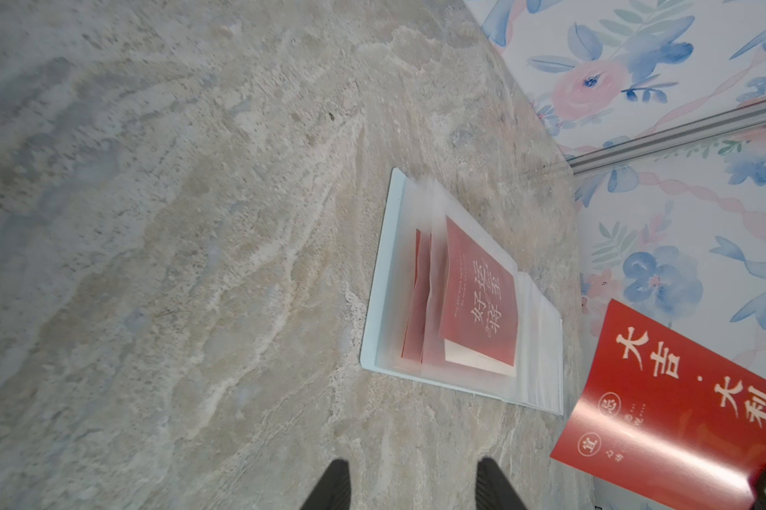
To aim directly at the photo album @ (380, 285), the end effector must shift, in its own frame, down.
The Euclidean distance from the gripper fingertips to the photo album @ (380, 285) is 15.2 centimeters.
